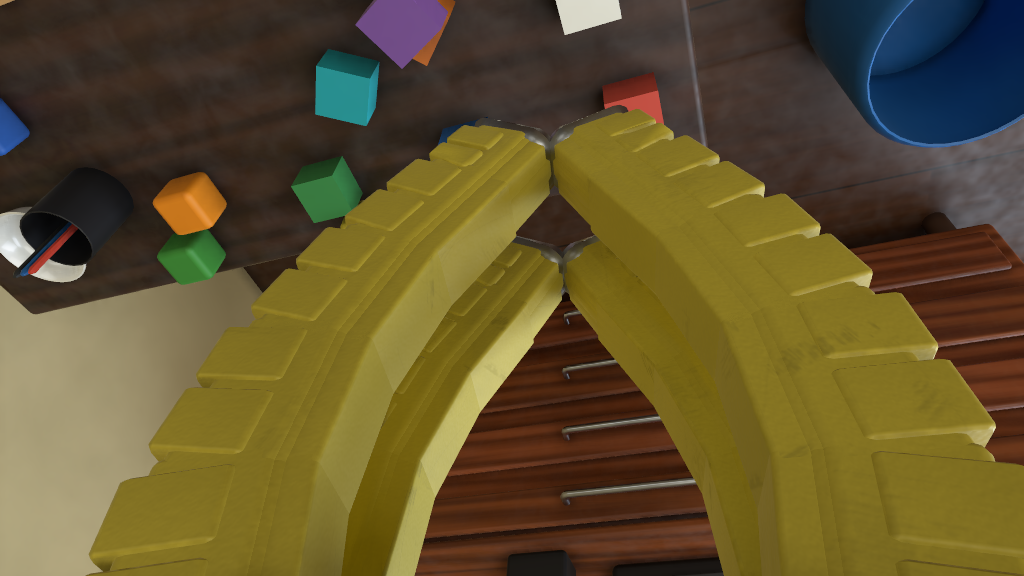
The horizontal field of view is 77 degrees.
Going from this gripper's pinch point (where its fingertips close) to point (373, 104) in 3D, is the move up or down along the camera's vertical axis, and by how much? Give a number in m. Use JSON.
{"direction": "up", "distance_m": 0.178}

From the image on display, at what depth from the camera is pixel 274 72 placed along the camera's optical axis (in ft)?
2.231

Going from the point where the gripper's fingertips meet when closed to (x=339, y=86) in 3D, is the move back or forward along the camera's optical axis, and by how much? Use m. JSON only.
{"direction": "forward", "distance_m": 0.494}

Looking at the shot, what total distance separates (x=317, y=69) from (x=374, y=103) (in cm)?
7.4

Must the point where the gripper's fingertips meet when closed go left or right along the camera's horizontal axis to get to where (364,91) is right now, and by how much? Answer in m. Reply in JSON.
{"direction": "left", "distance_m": 0.159}

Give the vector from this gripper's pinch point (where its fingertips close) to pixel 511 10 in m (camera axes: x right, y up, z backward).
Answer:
(-0.011, 0.252, -0.476)

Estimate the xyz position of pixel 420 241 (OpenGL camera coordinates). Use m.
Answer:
(-0.015, 0.008, -0.106)

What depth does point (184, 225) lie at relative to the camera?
759mm

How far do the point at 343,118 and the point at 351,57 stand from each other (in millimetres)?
62

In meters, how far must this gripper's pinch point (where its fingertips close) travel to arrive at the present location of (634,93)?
0.527

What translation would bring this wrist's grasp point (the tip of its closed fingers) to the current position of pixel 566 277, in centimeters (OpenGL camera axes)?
(0.2, -1.5, -0.2)

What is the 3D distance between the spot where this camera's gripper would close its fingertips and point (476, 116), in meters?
0.580

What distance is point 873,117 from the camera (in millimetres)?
1085

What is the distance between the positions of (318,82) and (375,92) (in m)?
0.063

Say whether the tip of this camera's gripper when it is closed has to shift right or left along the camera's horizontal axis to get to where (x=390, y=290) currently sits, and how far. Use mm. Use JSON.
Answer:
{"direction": "left", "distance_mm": 29}

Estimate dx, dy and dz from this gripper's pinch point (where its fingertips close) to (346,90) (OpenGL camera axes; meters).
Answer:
(-0.177, 0.181, -0.497)

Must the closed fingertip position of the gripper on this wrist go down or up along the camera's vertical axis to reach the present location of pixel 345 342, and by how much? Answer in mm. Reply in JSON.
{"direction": "down", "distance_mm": 26}

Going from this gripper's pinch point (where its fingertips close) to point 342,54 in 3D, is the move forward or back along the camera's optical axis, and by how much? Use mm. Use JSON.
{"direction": "forward", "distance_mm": 511}

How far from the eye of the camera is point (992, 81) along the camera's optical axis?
1.159m

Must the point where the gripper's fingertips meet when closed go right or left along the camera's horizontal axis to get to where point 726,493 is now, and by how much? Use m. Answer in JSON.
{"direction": "right", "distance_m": 0.022}
